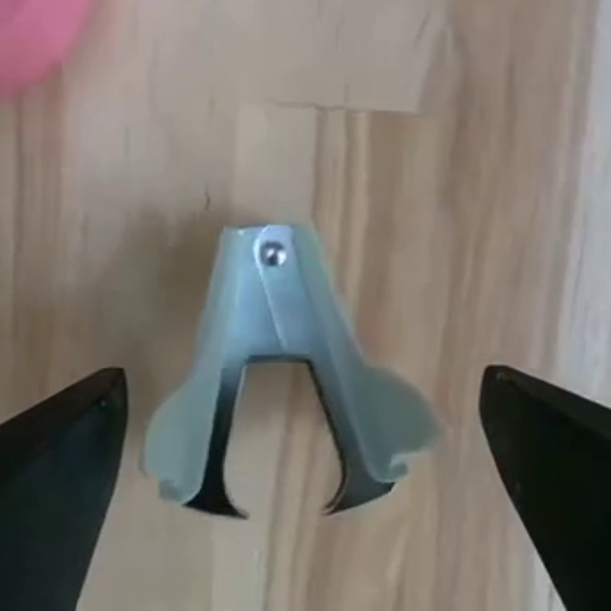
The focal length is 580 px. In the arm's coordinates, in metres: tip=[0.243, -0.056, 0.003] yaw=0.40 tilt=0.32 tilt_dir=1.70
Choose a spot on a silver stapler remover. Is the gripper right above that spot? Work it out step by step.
Silver stapler remover: at (274, 318)
Spot straight below the gripper: (314, 388)
Gap right in the picture ≈ -0.008 m
Gap up in the picture ≈ 0.013 m
Picture right, in the arm's axes = (cos(yaw), sin(yaw)) = (cos(0.40), sin(0.40)) = (0.921, 0.389)
Picture up, in the arm's axes = (-sin(yaw), cos(yaw)) = (-0.389, 0.921)
Move = gap right · picture right + gap up · picture up = -0.008 · (0.921, 0.389) + 0.013 · (-0.389, 0.921) = (-0.012, 0.009) m
New position = tip + move = (0.243, -0.056) + (-0.012, 0.009) = (0.231, -0.047) m
Length of the move = √((-0.012)² + 0.009²) = 0.015 m
Lined up (within 0.02 m)? 0.015 < 0.02, so yes
